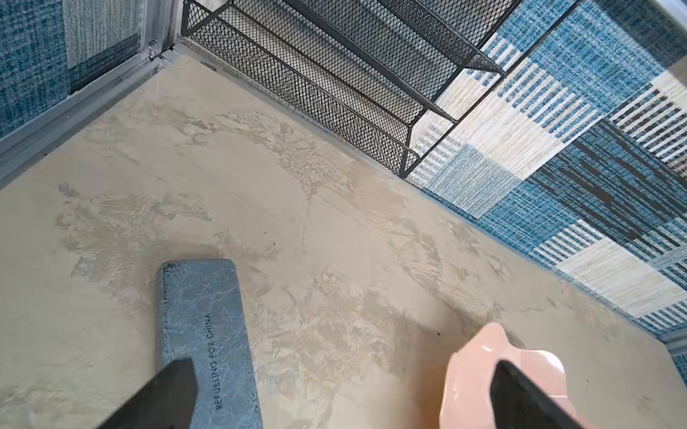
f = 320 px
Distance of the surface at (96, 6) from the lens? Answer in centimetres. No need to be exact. Its depth is about 37 cm.
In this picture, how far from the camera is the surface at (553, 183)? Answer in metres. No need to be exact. Roughly 0.57 m.
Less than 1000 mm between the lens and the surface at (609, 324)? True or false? true
